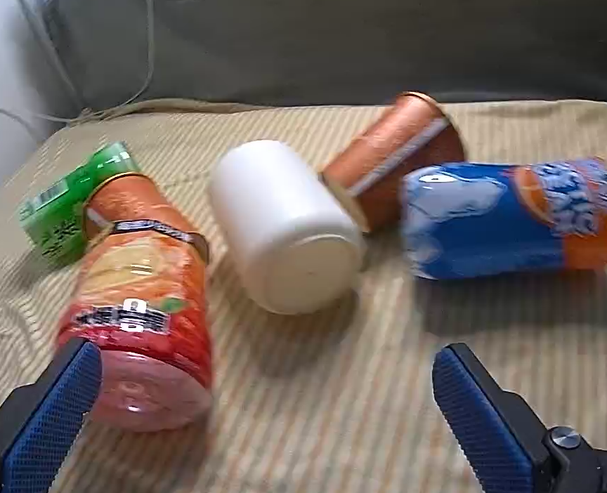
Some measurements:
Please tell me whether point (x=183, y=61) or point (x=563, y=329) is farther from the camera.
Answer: point (x=183, y=61)
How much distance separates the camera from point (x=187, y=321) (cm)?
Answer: roughly 19.8 cm
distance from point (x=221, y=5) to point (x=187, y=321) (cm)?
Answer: roughly 38.9 cm
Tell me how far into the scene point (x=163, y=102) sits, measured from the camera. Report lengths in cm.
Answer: roughly 53.4 cm
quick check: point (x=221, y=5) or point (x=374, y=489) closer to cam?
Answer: point (x=374, y=489)
